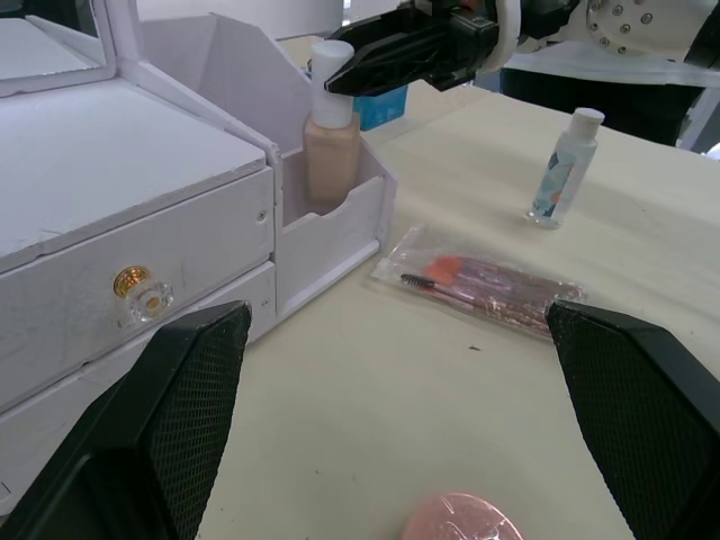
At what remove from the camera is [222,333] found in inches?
3.26

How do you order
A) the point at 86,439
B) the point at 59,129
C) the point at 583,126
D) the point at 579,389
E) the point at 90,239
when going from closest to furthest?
the point at 86,439 < the point at 579,389 < the point at 90,239 < the point at 59,129 < the point at 583,126

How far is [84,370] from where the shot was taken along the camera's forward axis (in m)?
0.167

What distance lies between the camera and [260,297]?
0.777 feet

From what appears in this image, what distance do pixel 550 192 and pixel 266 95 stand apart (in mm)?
256

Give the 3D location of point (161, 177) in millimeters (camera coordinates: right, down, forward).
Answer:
(-79, -36, 180)

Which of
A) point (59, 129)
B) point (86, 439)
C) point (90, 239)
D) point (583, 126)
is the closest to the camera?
point (86, 439)

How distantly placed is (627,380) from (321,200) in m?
0.246

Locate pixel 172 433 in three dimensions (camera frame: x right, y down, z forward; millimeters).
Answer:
(-26, 24, 62)

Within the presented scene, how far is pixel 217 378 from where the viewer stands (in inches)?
3.10

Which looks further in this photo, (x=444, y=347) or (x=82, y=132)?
(x=444, y=347)

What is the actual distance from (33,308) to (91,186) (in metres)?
0.053

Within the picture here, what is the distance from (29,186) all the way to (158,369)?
0.144 m

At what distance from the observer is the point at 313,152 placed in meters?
0.278

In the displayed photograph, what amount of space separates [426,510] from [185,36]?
33.5 centimetres

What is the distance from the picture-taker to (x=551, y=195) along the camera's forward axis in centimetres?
39.1

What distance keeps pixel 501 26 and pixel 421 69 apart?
0.052 metres

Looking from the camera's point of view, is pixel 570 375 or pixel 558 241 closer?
pixel 570 375

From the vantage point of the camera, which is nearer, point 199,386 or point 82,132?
point 199,386

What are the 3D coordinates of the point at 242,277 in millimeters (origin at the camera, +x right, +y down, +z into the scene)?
(-57, 6, 221)

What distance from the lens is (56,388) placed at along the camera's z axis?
160 mm

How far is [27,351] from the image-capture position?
0.478 ft

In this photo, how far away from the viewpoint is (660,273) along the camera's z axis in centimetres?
35.4
